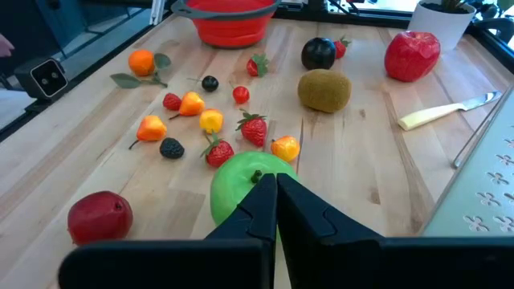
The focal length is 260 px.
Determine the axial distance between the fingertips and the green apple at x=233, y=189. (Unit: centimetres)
7.5 cm

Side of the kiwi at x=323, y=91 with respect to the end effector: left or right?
right

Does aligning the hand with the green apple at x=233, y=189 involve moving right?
no

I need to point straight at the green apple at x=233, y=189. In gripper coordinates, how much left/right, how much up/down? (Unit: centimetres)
left by 2.7 cm; down by 4.6 cm

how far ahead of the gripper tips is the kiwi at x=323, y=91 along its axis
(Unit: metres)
0.255 m

